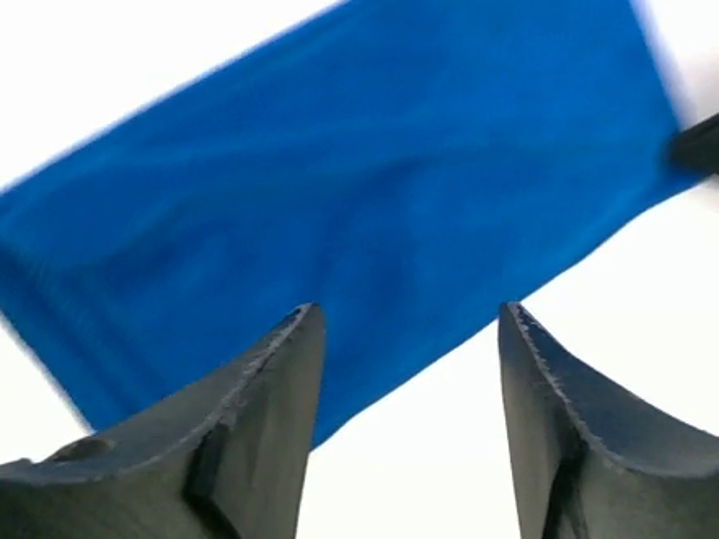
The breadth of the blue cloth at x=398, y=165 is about 15.6 cm.
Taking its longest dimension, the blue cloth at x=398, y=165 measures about 30.2 cm.
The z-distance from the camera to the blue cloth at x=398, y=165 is 27.7 cm.
